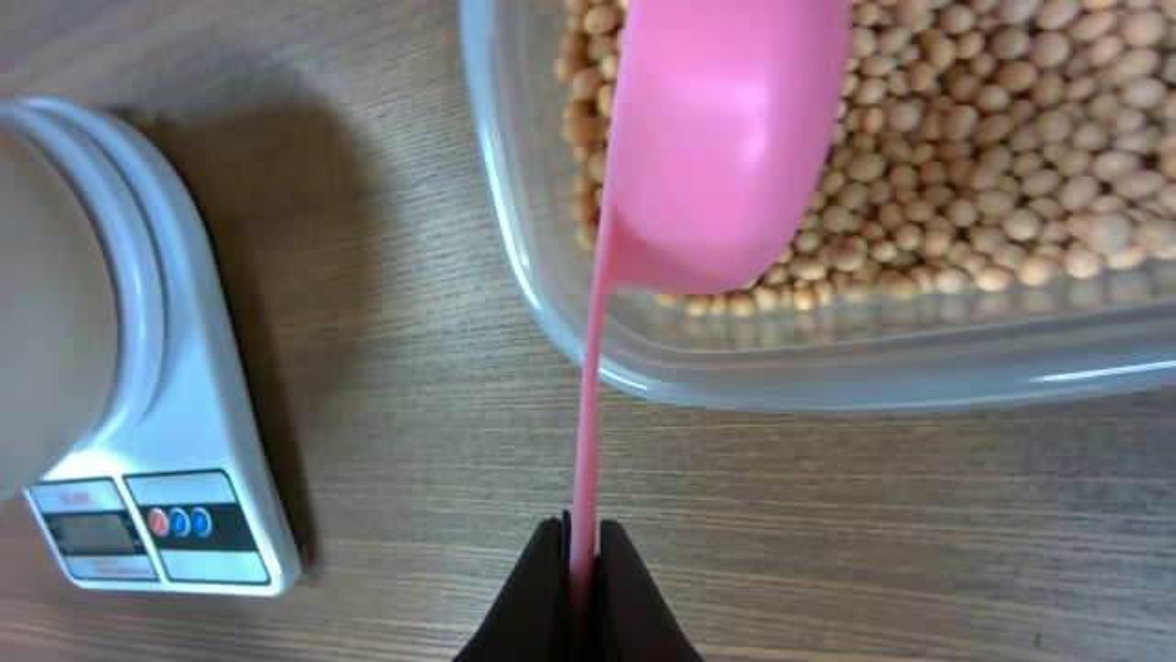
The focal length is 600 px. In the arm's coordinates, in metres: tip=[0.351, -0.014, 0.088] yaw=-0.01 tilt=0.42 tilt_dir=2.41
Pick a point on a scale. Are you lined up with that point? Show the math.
Scale: at (157, 506)
Where the gripper would land: (684, 393)
Offset right in the picture ≈ -0.227 m
Offset up in the picture ≈ -0.069 m
Picture right, in the arm's axes = (cos(yaw), sin(yaw)) = (cos(-0.01), sin(-0.01)) = (1.000, -0.010)
Picture up, in the arm's axes = (-sin(yaw), cos(yaw)) = (0.010, 1.000)
Move = offset right × picture right + offset up × picture up = -0.227 × (1.000, -0.010) + (-0.069) × (0.010, 1.000) = (-0.228, -0.067) m
New position = tip + move = (0.351, -0.014) + (-0.228, -0.067) = (0.123, -0.081) m
Length of the move = √((-0.228)² + (-0.067)²) = 0.238 m
Lined up (within 0.02 m)? 0.238 ≥ 0.02, so no
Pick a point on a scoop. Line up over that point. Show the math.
Scoop: at (732, 65)
Where the gripper would land: (684, 393)
Offset right in the picture ≈ 0.019 m
Offset up in the picture ≈ 0.075 m
Picture right, in the arm's axes = (cos(yaw), sin(yaw)) = (cos(-0.01), sin(-0.01)) = (1.000, -0.010)
Picture up, in the arm's axes = (-sin(yaw), cos(yaw)) = (0.010, 1.000)
Move = offset right × picture right + offset up × picture up = 0.019 × (1.000, -0.010) + 0.075 × (0.010, 1.000) = (0.020, 0.075) m
New position = tip + move = (0.351, -0.014) + (0.020, 0.075) = (0.371, 0.061) m
Length of the move = √(0.020² + 0.075²) = 0.078 m
Lined up already (within 0.02 m)? 0.078 ≥ 0.02, so no
